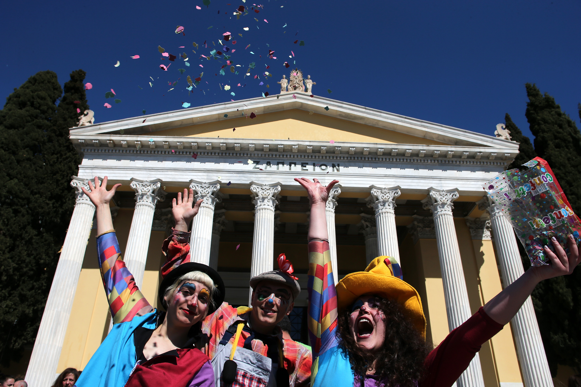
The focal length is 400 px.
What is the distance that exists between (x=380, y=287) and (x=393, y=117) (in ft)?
54.0

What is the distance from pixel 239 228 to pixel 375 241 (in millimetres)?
7715

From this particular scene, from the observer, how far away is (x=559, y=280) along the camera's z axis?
1720 cm

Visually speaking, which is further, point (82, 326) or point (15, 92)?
point (15, 92)

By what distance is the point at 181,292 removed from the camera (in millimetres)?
3049

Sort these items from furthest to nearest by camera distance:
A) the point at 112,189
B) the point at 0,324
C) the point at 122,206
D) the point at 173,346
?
1. the point at 122,206
2. the point at 0,324
3. the point at 112,189
4. the point at 173,346

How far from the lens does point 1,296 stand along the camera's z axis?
52.5 feet

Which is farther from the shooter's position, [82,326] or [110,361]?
[82,326]

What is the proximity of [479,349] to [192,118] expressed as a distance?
1740 cm

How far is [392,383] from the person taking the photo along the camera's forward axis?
2539 millimetres

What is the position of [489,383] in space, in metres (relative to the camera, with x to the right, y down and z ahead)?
(8.43, 8.04, 16.89)

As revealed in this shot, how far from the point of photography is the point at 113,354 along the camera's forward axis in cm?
272

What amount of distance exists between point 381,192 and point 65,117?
652 inches

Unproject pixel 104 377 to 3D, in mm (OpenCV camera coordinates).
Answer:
(-1231, 1218, 2643)

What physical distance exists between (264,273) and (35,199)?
59.3 feet

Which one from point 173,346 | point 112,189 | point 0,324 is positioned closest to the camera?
point 173,346

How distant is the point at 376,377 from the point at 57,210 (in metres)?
19.6

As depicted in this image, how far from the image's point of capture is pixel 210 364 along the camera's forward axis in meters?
2.89

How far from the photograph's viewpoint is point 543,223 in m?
2.43

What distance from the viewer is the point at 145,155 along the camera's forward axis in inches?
693

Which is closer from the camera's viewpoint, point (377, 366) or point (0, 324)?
point (377, 366)

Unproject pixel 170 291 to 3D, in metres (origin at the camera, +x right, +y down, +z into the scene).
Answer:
(-0.95, 0.77, 3.14)

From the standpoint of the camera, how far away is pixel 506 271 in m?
16.1
